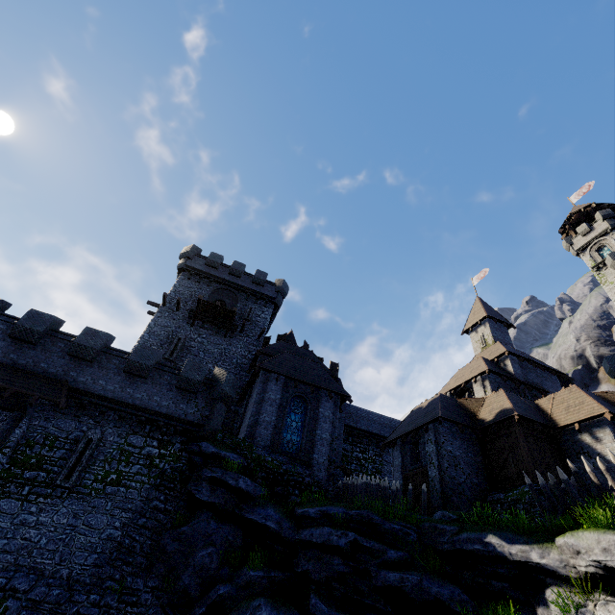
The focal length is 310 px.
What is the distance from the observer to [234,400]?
82.5 ft

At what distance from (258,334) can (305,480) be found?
47.0ft

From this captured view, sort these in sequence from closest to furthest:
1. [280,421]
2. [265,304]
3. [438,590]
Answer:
[438,590]
[280,421]
[265,304]

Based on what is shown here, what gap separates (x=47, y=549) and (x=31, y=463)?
374 centimetres

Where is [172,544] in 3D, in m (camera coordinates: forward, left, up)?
(14.01, 6.15, -10.79)

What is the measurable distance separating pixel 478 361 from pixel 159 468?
27118 millimetres

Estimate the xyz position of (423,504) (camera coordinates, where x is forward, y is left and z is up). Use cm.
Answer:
(1628, -613, -1040)

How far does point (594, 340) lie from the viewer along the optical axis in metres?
75.5

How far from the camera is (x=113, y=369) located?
17625 mm

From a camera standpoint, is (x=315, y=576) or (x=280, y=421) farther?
(x=280, y=421)

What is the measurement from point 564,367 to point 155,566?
93.7 metres

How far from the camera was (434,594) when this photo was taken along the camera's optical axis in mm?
10953

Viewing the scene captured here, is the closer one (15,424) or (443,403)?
(15,424)

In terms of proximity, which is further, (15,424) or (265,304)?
(265,304)

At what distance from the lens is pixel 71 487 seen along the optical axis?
562 inches

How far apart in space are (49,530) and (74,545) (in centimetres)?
124

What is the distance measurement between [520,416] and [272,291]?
77.2 feet

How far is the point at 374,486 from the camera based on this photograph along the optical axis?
1731cm

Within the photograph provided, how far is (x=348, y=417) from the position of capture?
115ft

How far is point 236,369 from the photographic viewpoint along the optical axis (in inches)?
1055

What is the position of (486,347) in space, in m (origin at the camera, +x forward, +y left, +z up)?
(34.94, -20.36, -4.53)

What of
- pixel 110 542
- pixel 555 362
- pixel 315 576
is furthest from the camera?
pixel 555 362

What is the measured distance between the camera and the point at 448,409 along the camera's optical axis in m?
21.6
